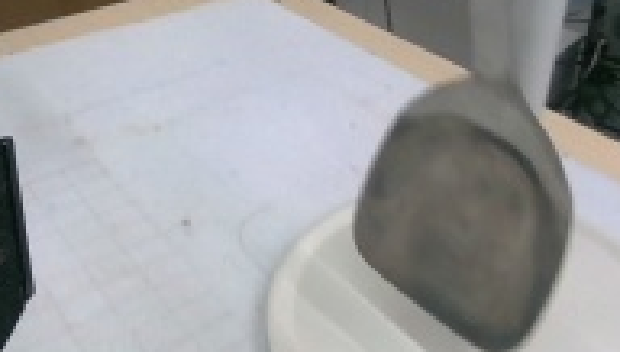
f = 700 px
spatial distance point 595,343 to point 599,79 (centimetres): 151.8
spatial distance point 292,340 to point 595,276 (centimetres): 16.4
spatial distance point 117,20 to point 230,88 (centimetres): 20.1
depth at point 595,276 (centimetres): 37.5
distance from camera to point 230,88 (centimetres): 56.7
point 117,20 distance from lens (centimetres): 69.5
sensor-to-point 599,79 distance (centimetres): 171.3
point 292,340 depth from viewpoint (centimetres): 33.7
